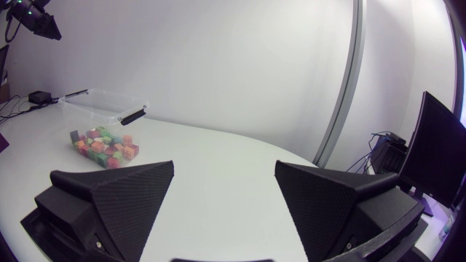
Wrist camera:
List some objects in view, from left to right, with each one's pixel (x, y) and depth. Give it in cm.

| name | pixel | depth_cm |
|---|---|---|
| colored wooden cube | [91, 134] | 32.6 |
| colored wooden cube | [97, 146] | 34.1 |
| colored wooden cube | [102, 158] | 35.7 |
| clear plastic container | [103, 126] | 30.7 |
| colored wooden cube | [112, 162] | 36.0 |
| colored wooden cube | [127, 140] | 40.2 |
| colored wooden cube | [128, 153] | 42.3 |

